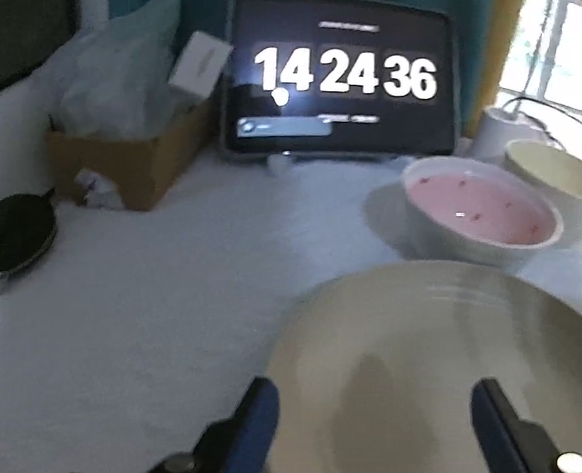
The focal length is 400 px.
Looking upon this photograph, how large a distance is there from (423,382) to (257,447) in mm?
127

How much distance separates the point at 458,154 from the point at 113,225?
1.235 feet

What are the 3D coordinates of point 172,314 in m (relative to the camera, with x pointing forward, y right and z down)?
(0.239, -0.076, 0.047)

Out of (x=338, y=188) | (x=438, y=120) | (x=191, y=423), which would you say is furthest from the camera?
(x=438, y=120)

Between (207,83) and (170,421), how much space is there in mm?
254

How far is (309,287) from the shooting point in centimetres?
25.9

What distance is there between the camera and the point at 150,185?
315 millimetres

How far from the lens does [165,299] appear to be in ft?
0.820

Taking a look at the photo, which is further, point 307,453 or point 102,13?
point 102,13

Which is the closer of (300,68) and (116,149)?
(116,149)

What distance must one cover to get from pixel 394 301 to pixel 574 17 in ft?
7.038

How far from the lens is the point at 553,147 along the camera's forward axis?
13.92 inches

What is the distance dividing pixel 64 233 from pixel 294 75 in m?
0.259

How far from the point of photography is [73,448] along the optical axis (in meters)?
0.164

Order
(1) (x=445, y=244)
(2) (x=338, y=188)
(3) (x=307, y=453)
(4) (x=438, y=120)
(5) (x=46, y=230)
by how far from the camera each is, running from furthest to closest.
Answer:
(4) (x=438, y=120)
(2) (x=338, y=188)
(5) (x=46, y=230)
(1) (x=445, y=244)
(3) (x=307, y=453)

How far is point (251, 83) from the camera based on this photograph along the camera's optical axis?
1.224 feet

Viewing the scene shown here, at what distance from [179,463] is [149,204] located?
0.280 meters

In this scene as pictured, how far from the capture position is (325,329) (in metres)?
0.193

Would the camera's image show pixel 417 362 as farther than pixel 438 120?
No

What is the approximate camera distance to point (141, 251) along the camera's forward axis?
28.9 cm

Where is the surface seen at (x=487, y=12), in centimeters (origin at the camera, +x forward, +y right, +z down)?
(35.8, 20.4, -26.4)

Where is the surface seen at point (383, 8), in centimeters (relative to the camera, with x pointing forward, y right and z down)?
(37.6, 8.7, -25.3)

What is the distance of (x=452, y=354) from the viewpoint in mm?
199
